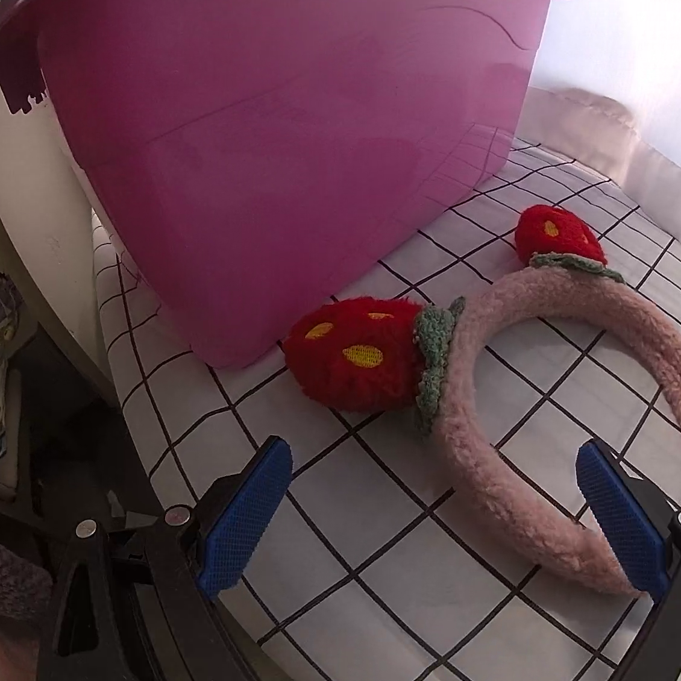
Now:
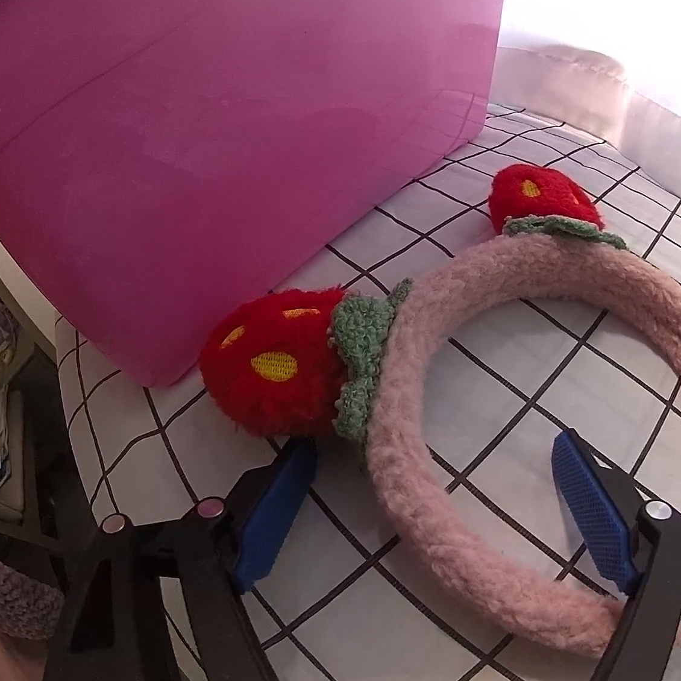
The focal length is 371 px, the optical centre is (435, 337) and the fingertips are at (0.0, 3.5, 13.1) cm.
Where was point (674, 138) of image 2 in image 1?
[671, 184]
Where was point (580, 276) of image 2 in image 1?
[586, 302]
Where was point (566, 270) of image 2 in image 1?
[576, 297]
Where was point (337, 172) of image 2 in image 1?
[394, 199]
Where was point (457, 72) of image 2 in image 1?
[487, 108]
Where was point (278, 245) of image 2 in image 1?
[339, 258]
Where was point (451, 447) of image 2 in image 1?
[486, 423]
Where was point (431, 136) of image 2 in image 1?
[463, 168]
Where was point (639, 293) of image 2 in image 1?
[631, 318]
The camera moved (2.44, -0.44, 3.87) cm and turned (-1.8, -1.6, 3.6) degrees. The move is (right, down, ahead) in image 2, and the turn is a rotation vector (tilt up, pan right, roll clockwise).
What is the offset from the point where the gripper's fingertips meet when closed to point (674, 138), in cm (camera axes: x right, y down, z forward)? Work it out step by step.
Same point in image 1: (671, 184)
Lens distortion: too large to triangulate
Estimated depth: about 20.7 cm
Right of the camera: about 18.0 cm
Down from the camera: about -15.1 cm
Offset = (right, down, depth) - fingertips = (18.0, -15.1, 20.7) - (0.0, 3.5, 13.1) = (18.0, -18.6, 7.6) cm
Between the fingers? no
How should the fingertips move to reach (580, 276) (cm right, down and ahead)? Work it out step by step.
Same point in image 1: (586, 302)
Lens distortion: too large to triangulate
Estimated depth: about 14.9 cm
Right of the camera: about 6.2 cm
Down from the camera: about -2.6 cm
Offset = (right, down, depth) - fingertips = (6.2, -2.6, 14.9) - (0.0, 3.5, 13.1) = (6.2, -6.1, 1.8) cm
Between the fingers? no
